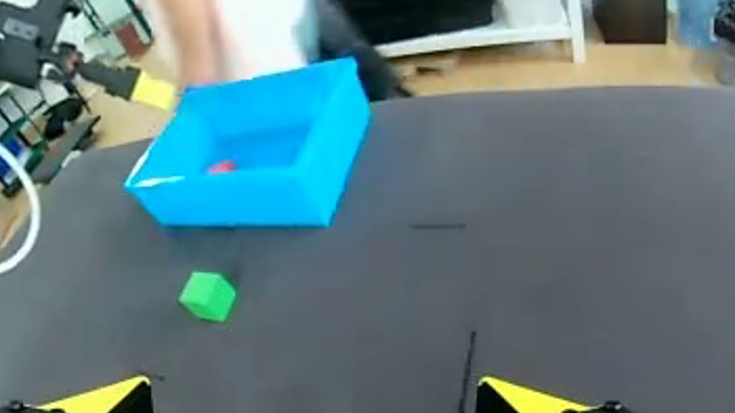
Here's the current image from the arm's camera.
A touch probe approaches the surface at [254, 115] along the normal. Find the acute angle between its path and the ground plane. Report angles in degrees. 5°
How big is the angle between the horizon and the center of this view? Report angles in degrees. 43°
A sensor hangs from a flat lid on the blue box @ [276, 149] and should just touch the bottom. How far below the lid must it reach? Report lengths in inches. 3 inches
